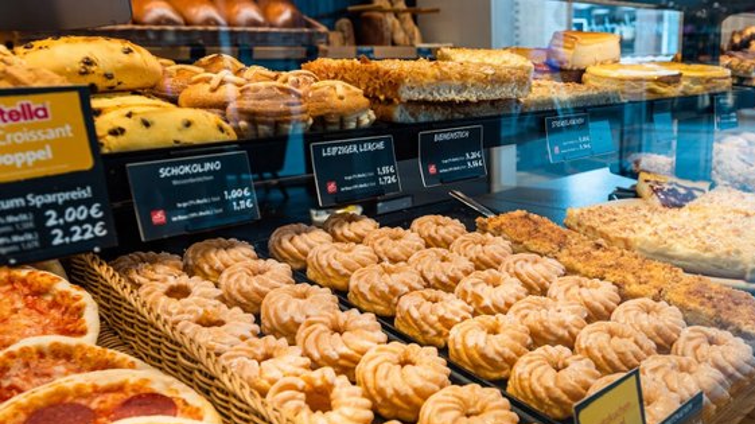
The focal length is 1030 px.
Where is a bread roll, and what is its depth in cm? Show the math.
Position in the image: (94, 62)
Edges: (15, 49), (160, 73)
Span in pixels = sqrt((160 - 15)^2 + (73 - 49)^2) = 147 px
Real span ≈ 15.0 cm
Distance = focal length * real span / span in pixels = 1030 * 15.0 / 147 = 105.1 cm
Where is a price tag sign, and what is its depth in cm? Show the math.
Position in the image: (193, 194)
Edges: (133, 201), (252, 186)
Span in pixels = sqrt((252 - 133)^2 + (201 - 186)^2) = 120 px
Real span ≈ 11.4 cm
Distance = focal length * real span / span in pixels = 1030 * 11.4 / 120 = 97.8 cm
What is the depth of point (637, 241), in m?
1.37
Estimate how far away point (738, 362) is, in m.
1.03
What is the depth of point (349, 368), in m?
1.00
